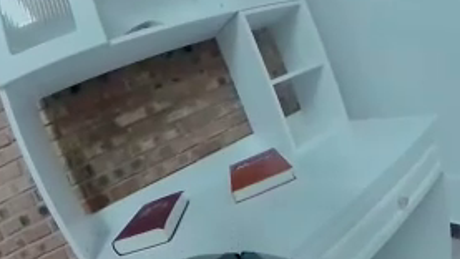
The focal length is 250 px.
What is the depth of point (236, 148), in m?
0.97
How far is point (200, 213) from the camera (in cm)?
64.6
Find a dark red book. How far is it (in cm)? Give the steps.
Position in the image: (264, 171)
Edge pixels: (232, 184), (287, 162)
Span in pixels = sqrt((287 - 232)^2 + (184 - 162)^2) = 59 px
Physical span: about 16.3 cm
Depth = focal length * physical span / span in pixels = 250 * 16.3 / 59 = 69.1 cm
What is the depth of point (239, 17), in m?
0.76
